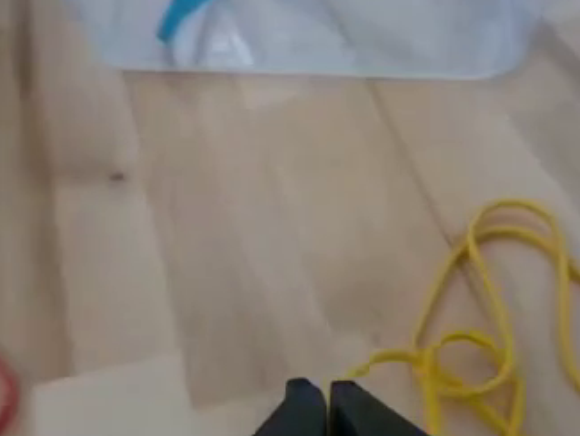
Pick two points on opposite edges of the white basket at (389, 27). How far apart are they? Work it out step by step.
Real size ≈ 19.2 cm
Opposite edges: (86, 27), (534, 27)
Size in pixels = 534 - 86 = 448 px
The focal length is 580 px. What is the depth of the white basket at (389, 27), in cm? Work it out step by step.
Depth = focal length * real size / size in pixels = 580 * 19.2 / 448 = 24.9 cm
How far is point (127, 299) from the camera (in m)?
0.18
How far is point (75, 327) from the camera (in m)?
0.17
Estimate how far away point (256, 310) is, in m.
0.17
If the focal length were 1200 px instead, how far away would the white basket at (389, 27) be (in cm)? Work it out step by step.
Depth = focal length * real size / size in pixels = 1200 * 19.2 / 448 = 51.4 cm
